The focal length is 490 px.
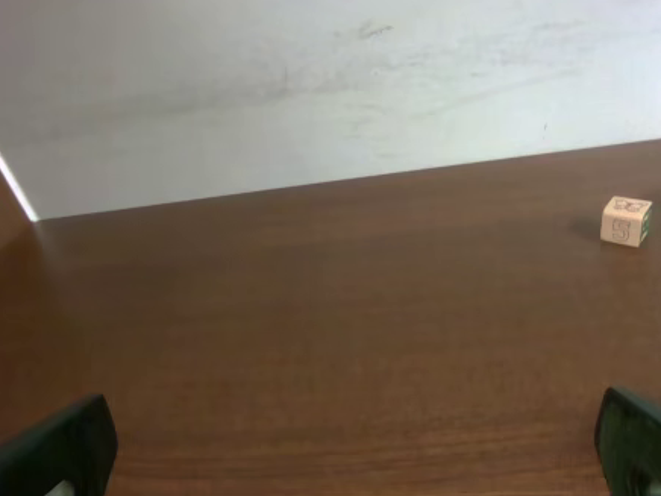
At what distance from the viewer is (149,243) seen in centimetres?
58.8

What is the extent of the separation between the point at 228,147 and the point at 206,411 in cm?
37.3

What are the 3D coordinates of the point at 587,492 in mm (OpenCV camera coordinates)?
(129, 122, 238)

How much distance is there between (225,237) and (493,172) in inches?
12.51

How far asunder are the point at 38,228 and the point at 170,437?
1.655 feet

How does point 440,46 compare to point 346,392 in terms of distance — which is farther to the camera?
point 440,46

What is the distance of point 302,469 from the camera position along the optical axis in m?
0.287

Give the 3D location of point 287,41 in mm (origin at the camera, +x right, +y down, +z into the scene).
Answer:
(-48, -229, 548)

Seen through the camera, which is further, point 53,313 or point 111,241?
point 111,241

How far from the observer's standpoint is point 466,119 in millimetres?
570

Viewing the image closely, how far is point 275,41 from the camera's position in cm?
55.0

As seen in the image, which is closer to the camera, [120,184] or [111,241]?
[111,241]

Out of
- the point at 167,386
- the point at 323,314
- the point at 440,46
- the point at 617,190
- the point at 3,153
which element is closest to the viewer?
the point at 167,386

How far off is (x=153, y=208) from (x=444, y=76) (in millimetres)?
416

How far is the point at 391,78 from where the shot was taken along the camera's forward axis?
1.823 feet

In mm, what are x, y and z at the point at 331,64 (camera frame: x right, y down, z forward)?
(1, -208, 555)

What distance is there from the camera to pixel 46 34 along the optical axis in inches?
22.69

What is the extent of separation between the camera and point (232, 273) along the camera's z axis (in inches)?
19.34

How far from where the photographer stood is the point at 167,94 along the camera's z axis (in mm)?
597

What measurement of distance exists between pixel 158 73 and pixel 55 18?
0.123 meters

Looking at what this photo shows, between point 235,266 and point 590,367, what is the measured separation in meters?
0.333

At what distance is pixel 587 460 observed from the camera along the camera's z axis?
252mm

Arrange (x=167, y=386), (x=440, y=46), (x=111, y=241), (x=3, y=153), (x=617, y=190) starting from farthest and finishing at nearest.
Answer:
(x=3, y=153), (x=111, y=241), (x=440, y=46), (x=617, y=190), (x=167, y=386)
